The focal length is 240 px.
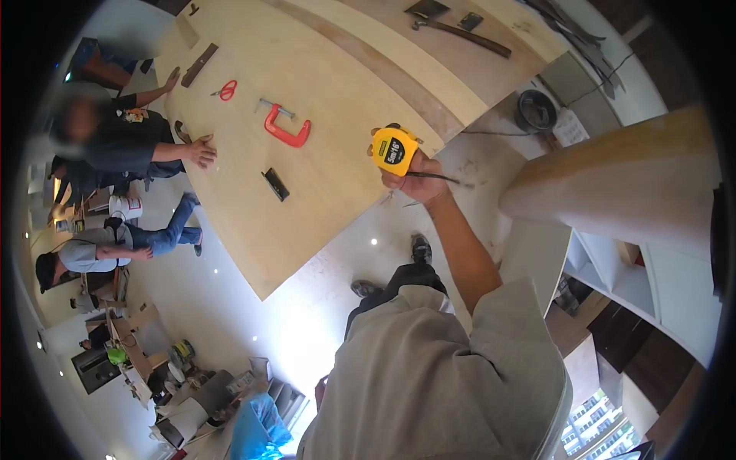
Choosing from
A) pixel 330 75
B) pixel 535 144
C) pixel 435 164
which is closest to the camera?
pixel 435 164

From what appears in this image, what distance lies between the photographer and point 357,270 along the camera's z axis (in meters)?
1.512

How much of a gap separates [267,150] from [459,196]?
1084mm

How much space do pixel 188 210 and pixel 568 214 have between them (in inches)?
92.67

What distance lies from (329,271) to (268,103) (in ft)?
3.750

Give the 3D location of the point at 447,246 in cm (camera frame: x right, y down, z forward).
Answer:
(14.2, 0.8, 42.5)

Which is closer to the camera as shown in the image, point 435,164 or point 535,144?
point 435,164

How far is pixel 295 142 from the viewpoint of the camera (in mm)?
627

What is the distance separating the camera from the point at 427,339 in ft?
1.117

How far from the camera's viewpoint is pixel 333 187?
0.634 meters

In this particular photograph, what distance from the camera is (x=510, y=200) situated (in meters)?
1.129

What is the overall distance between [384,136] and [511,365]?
0.343 meters

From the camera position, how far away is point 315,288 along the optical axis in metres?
1.580

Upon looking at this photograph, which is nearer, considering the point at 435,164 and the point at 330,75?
the point at 435,164

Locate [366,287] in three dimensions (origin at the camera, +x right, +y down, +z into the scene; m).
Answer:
(-0.032, 0.280, 1.422)

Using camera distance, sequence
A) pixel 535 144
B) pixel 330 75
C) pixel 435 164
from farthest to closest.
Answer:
pixel 535 144, pixel 330 75, pixel 435 164

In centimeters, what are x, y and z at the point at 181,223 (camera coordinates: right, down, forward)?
(-147.9, -14.3, 137.2)

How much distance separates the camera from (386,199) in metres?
1.424

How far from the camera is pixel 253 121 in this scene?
25.51 inches

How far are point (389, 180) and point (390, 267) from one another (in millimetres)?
1088

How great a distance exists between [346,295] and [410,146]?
129.8cm

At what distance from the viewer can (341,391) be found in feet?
0.976
